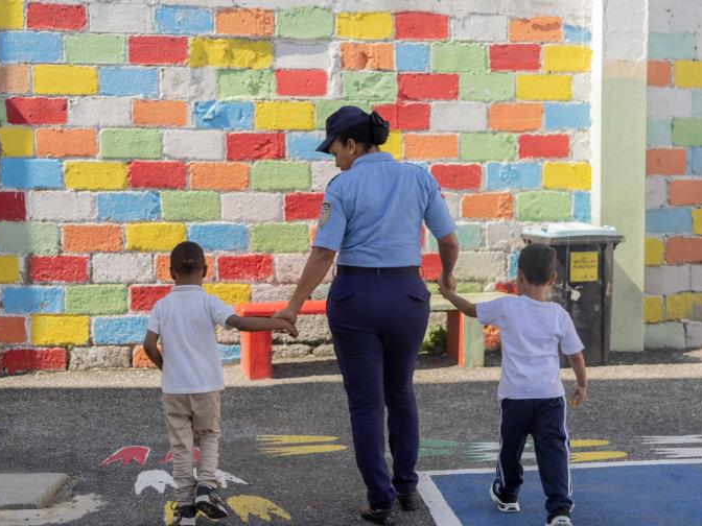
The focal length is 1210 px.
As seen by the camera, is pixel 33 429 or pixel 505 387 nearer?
pixel 505 387

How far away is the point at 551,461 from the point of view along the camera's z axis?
524 centimetres

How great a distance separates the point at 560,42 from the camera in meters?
10.1

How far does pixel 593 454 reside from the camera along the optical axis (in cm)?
681

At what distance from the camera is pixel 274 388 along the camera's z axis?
29.4ft

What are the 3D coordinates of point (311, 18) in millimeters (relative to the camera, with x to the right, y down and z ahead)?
(-313, -1961, 9687)

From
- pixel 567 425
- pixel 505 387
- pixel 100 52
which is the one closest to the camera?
pixel 505 387

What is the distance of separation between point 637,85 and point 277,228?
3.24 m

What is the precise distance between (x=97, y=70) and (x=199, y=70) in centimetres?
78

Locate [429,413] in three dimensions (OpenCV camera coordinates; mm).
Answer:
(526, 1008, 8062)

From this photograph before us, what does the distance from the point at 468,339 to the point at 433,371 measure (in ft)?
1.28

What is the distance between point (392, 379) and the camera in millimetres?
5564

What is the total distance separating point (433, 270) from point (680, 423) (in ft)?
9.66

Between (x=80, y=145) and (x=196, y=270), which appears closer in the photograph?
(x=196, y=270)

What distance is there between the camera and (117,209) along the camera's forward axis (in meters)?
9.53

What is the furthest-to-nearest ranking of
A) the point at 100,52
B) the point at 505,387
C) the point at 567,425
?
the point at 100,52 > the point at 567,425 > the point at 505,387

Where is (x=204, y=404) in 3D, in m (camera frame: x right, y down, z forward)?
(-0.66, 0.64, 5.47)

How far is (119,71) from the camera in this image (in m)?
9.47

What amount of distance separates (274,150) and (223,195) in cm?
54

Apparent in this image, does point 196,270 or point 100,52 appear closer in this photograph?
point 196,270

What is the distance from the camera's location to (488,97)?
999 cm

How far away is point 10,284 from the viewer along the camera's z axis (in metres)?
9.46

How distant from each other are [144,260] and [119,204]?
1.59 feet
